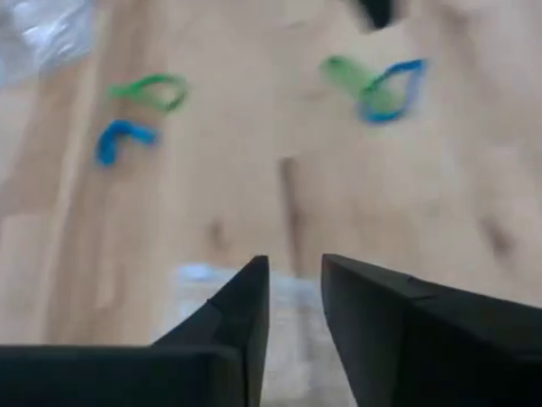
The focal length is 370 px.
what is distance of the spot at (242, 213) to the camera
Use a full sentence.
The distance between the lens and the spot at (242, 213) is 26.6 centimetres.

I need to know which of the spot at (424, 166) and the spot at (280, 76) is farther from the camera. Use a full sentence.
Ranking the spot at (424, 166) and the spot at (280, 76) by depth, the farther comes out as the spot at (280, 76).

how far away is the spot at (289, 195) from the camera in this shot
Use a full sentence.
From where the picture was taken, the spot at (289, 195) is about 27.0 centimetres away.

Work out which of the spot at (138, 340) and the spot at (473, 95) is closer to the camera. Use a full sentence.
Between the spot at (138, 340) and the spot at (473, 95), the lens is nearest to the spot at (138, 340).

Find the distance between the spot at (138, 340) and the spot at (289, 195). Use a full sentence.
Between the spot at (138, 340) and the spot at (289, 195), the distance is 14.2 centimetres.

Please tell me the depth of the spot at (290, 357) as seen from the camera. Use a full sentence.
Relative to the camera, the spot at (290, 357) sits at a depth of 21.9 centimetres.

